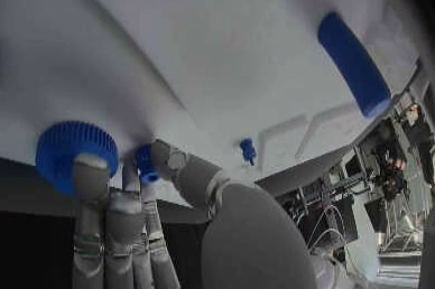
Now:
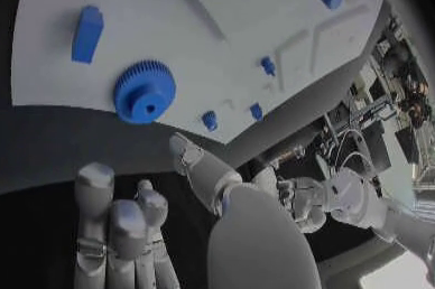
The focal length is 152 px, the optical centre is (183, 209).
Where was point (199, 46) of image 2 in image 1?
[152, 113]
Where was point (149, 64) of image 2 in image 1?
[78, 127]
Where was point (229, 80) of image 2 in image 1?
[195, 156]
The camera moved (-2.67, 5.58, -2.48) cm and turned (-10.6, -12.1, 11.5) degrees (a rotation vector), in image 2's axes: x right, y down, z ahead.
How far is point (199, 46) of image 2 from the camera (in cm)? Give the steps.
In image 1: (152, 113)
Lens distortion: too large to triangulate
Depth by eye: about 10.6 cm
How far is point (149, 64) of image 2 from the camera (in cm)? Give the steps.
In image 1: (78, 127)
Lens distortion: too large to triangulate
Depth by eye: about 10.3 cm
